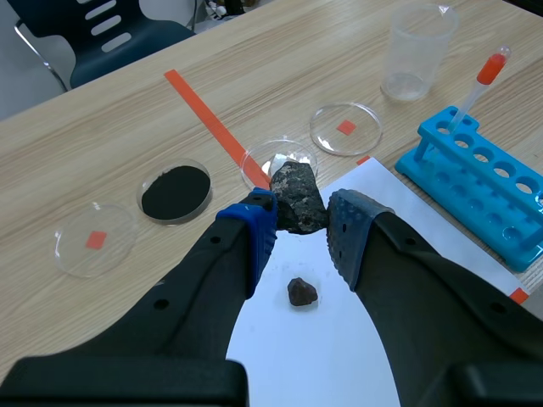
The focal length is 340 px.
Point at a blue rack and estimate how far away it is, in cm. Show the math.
Position in the image: (501, 216)
Endpoints: (456, 217), (510, 155)
Span in pixels = √((510 − 456)² + (217 − 155)²) = 82 px
Actual span ≈ 7.7 cm
Depth = focal length × actual span ÷ span in pixels = 340 × 7.7 ÷ 82 = 31.9 cm
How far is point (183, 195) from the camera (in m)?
0.387
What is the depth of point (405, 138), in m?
0.414
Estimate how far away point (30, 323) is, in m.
0.322
